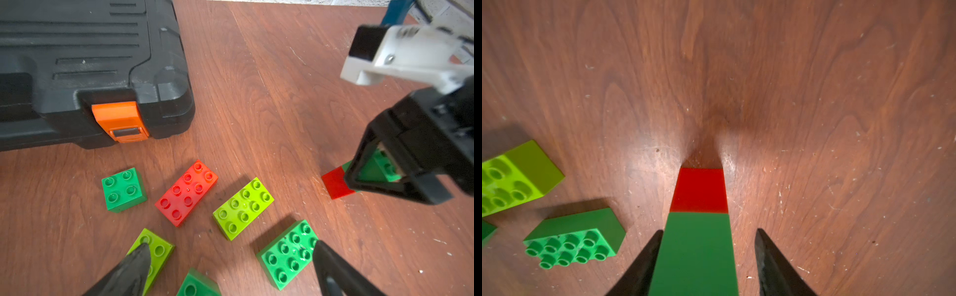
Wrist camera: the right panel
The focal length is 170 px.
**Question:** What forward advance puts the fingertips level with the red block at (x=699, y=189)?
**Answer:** 1.6 centimeters

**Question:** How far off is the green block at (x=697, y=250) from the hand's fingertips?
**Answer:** 2.8 centimeters

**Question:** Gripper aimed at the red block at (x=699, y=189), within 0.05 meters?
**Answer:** yes

